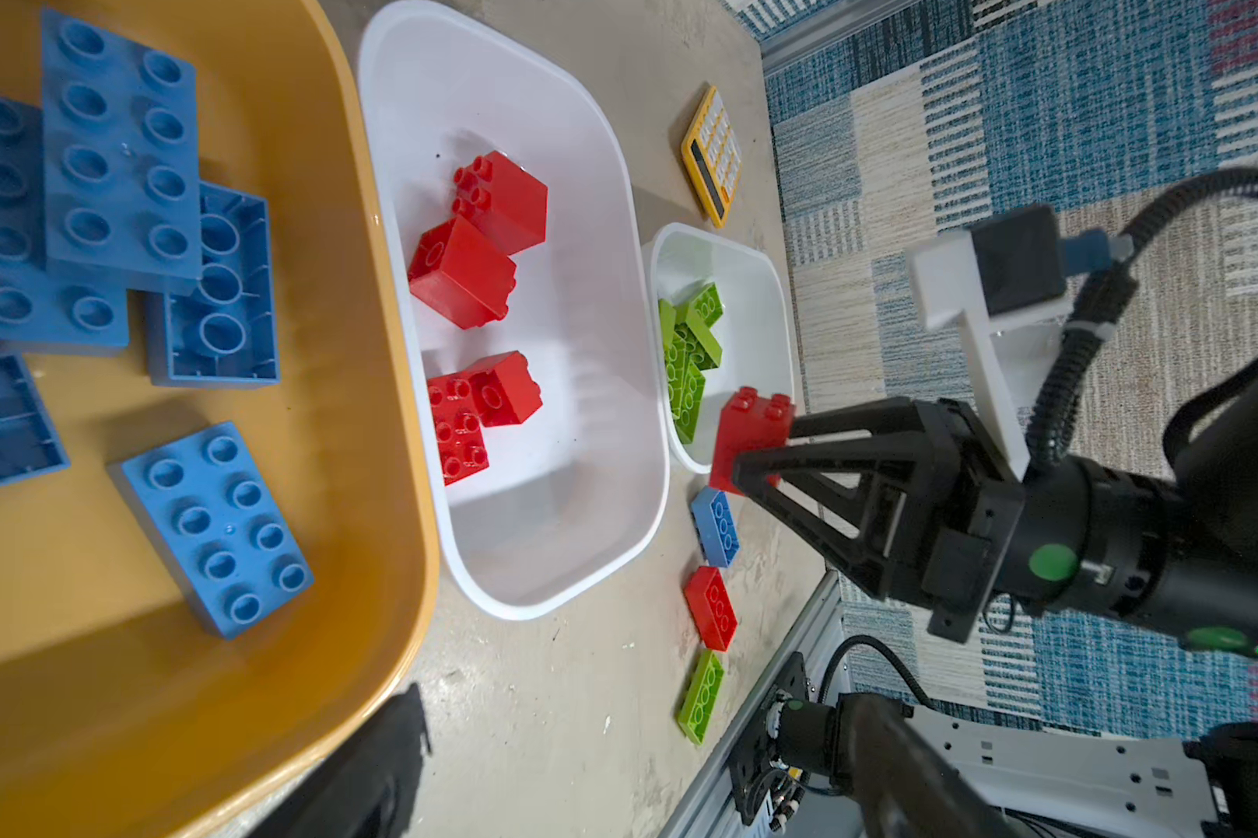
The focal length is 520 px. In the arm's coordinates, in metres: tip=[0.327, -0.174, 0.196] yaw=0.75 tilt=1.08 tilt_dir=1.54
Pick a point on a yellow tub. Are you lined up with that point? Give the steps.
Yellow tub: pixel (106, 727)
Where the gripper would land, going straight down: (258, 636)
Error right in the picture ~ -0.038 m
Error up in the picture ~ -0.020 m
Picture right, in the arm's axes = (cos(yaw), sin(yaw)) = (cos(0.75), sin(0.75)) = (0.732, 0.682)
Picture up, in the arm's axes = (-sin(yaw), cos(yaw)) = (-0.682, 0.732)
Move = error right * picture right + error up * picture up = -0.038 * (0.732, 0.682) + (-0.020) * (-0.682, 0.732) = (-0.014, -0.041) m
New position = tip + move = (0.327, -0.174) + (-0.014, -0.041) = (0.313, -0.215) m
Length of the move = sqrt((-0.014)**2 + (-0.041)**2) = 0.043 m
Lined up (within 0.02 m)? 0.043 >= 0.02, so no
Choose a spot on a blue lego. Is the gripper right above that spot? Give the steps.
Blue lego: pixel (194, 490)
Where the gripper would land, going straight down: (258, 636)
Error right in the picture ~ -0.031 m
Error up in the picture ~ 0.048 m
Picture right, in the arm's axes = (cos(yaw), sin(yaw)) = (cos(0.75), sin(0.75)) = (0.732, 0.682)
Picture up, in the arm's axes = (-sin(yaw), cos(yaw)) = (-0.682, 0.732)
Move = error right * picture right + error up * picture up = -0.031 * (0.732, 0.682) + 0.048 * (-0.682, 0.732) = (-0.055, 0.014) m
New position = tip + move = (0.327, -0.174) + (-0.055, 0.014) = (0.272, -0.160) m
Length of the move = sqrt((-0.055)**2 + 0.014**2) = 0.057 m
Lined up (within 0.02 m)? 0.057 >= 0.02, so no
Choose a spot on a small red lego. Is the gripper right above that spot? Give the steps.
Small red lego: pixel (500, 196)
Where the gripper would land, going straight down: (258, 636)
Error right in the picture ~ 0.070 m
Error up in the picture ~ 0.198 m
Picture right, in the arm's axes = (cos(yaw), sin(yaw)) = (cos(0.75), sin(0.75)) = (0.732, 0.682)
Picture up, in the arm's axes = (-sin(yaw), cos(yaw)) = (-0.682, 0.732)
Move = error right * picture right + error up * picture up = 0.070 * (0.732, 0.682) + 0.198 * (-0.682, 0.732) = (-0.084, 0.193) m
New position = tip + move = (0.327, -0.174) + (-0.084, 0.193) = (0.243, 0.019) m
Length of the move = sqrt((-0.084)**2 + 0.193**2) = 0.210 m
Lined up (within 0.02 m)? 0.210 >= 0.02, so no
